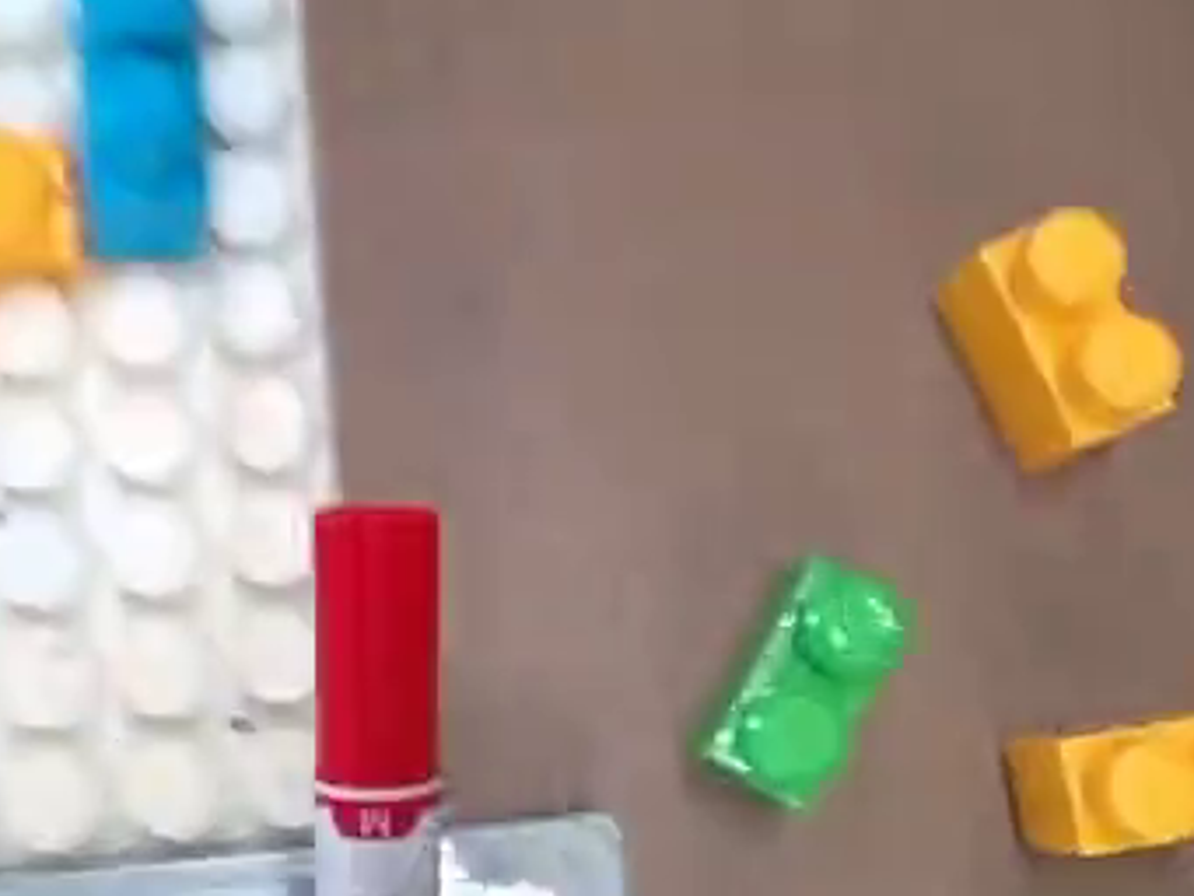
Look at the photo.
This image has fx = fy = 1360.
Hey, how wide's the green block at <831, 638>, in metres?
Something like 0.032 metres.
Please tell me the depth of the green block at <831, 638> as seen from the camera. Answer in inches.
The green block at <831, 638> sits about 13.4 inches away.
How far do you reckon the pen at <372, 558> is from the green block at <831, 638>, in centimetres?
Best guess: 23.5 centimetres.
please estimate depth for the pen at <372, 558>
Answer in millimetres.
Approximately 129 millimetres.
